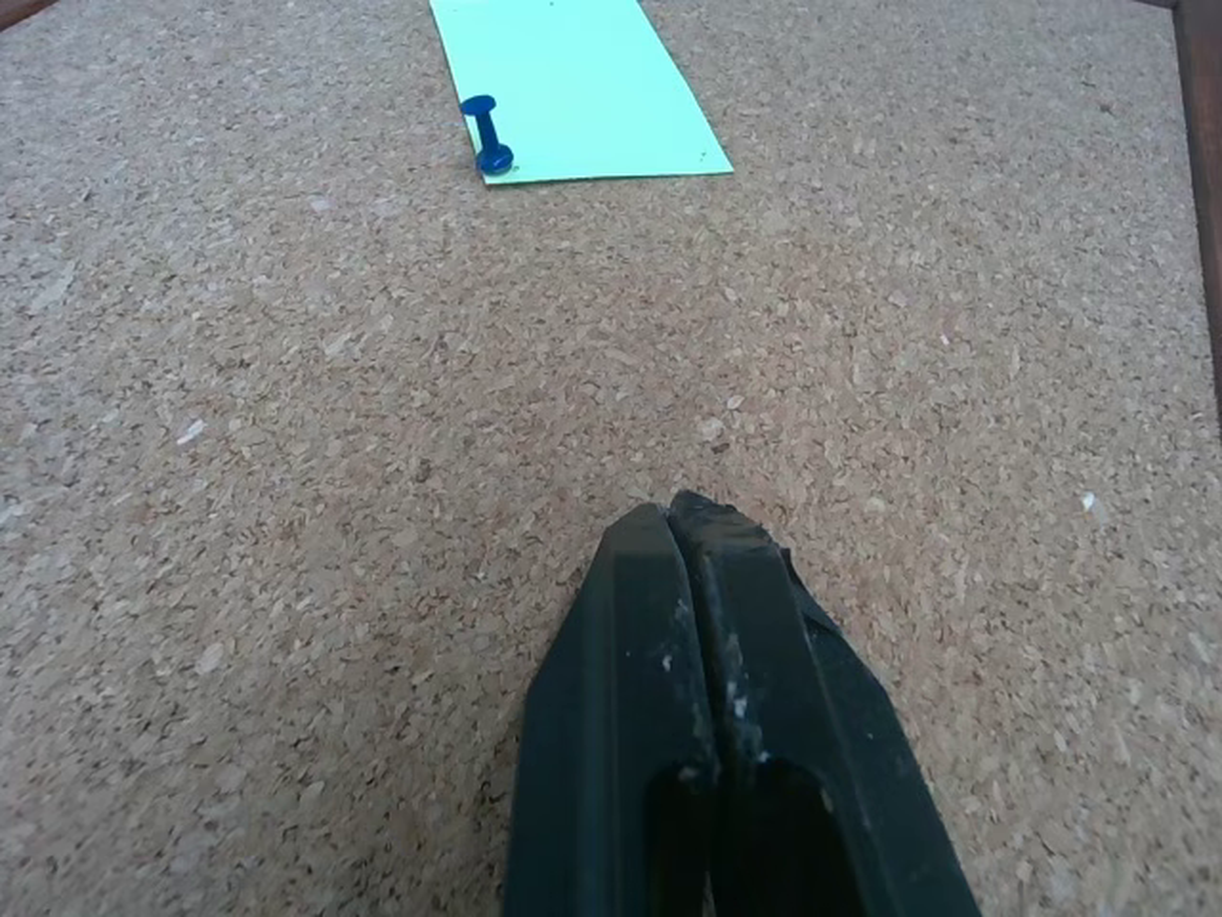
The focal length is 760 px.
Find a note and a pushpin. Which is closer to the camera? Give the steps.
Note: at (575, 86), depth ≈ 17.1 cm
Pushpin: at (489, 138), depth ≈ 14.6 cm
Depths: 14.6 < 17.1
Answer: pushpin
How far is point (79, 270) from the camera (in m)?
0.129
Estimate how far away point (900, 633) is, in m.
0.102
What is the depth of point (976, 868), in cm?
8.7
